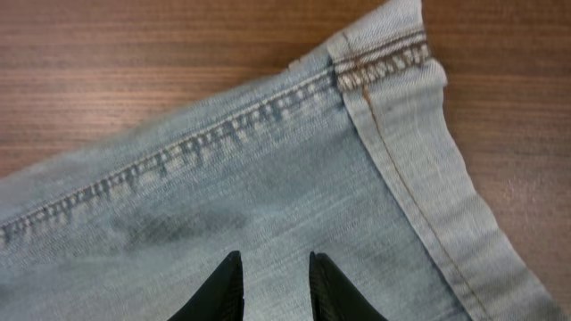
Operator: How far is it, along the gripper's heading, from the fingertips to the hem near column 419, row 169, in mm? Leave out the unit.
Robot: 56
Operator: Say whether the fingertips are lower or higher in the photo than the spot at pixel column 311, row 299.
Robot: Higher.
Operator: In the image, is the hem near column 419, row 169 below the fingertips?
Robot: Nope.
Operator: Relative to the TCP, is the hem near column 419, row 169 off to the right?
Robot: Yep.
